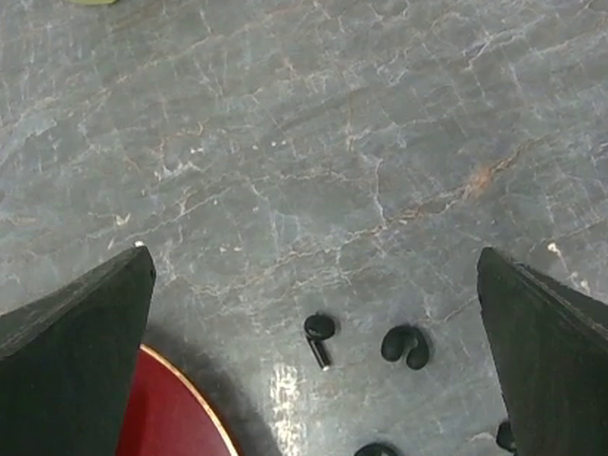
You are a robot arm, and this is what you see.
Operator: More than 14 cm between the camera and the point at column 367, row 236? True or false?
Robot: true
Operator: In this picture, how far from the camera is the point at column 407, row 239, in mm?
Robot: 344 mm
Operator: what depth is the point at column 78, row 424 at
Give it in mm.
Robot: 107 mm
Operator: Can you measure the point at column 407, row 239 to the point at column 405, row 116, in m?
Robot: 0.077 m
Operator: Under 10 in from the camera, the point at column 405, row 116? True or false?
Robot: false
